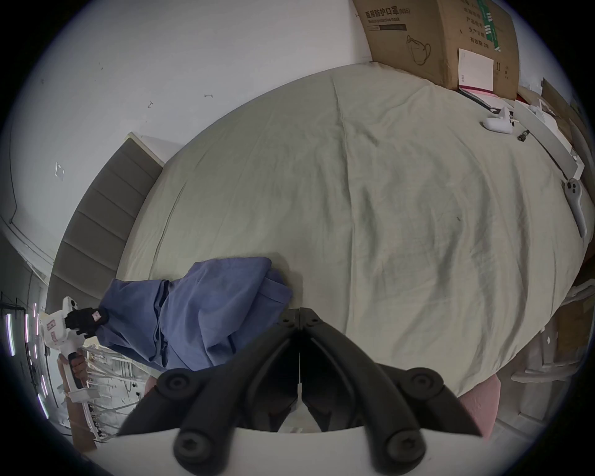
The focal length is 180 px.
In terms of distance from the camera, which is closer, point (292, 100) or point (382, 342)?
point (382, 342)

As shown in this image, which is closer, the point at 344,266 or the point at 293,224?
the point at 344,266

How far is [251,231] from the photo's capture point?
0.849ft

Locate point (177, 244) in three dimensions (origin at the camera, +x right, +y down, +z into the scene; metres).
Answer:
(-0.267, 0.013, 0.335)

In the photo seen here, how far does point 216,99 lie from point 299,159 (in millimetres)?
892

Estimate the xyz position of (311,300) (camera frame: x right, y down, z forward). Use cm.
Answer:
(1.5, 6.6, 17.8)

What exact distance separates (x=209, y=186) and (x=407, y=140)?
436 millimetres

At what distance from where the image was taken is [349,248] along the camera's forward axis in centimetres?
18.9

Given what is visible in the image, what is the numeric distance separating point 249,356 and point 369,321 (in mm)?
130

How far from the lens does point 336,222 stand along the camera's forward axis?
210 millimetres

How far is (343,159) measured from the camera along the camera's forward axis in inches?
10.05

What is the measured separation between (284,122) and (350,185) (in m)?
0.309

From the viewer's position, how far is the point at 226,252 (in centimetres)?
25.9

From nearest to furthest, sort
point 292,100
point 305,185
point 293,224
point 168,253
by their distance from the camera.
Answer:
point 293,224 < point 305,185 < point 168,253 < point 292,100

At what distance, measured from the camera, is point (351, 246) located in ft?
0.621

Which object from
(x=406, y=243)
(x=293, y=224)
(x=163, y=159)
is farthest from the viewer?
(x=163, y=159)

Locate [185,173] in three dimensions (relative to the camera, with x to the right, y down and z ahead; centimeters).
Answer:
(-42.2, -24.6, 54.7)

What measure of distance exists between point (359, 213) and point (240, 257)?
16.4 cm

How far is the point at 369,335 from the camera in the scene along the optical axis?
14.3 cm

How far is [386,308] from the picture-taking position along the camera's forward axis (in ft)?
0.482

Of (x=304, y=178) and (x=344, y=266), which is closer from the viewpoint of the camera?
(x=344, y=266)

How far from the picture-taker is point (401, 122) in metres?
0.251

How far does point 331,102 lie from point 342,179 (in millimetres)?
316
